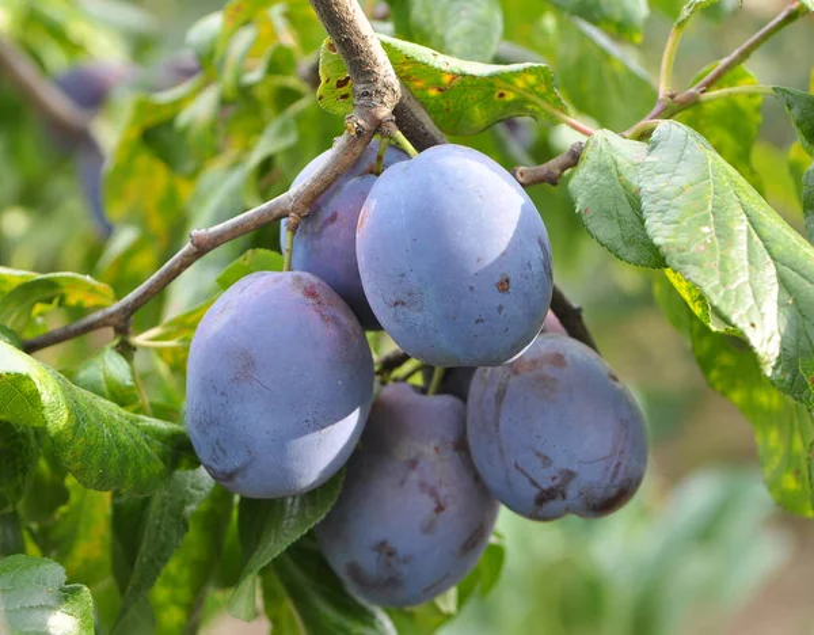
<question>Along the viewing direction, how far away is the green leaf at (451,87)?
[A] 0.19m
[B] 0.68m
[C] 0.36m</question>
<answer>C</answer>
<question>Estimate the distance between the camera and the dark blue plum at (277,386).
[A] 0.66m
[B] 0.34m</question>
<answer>B</answer>
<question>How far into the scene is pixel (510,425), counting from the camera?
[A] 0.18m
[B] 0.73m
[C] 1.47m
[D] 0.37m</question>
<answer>D</answer>
